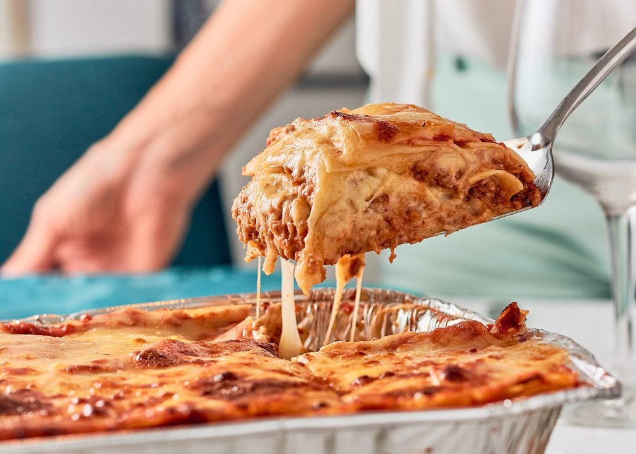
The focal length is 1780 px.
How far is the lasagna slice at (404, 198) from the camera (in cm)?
77.7
